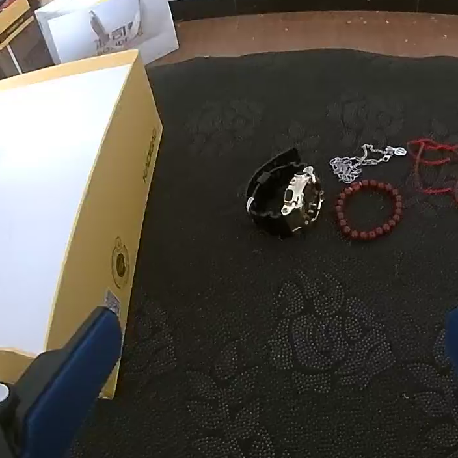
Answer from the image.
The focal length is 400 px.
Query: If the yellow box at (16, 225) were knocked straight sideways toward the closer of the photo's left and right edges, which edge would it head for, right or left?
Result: left
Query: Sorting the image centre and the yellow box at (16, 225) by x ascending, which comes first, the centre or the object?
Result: the object
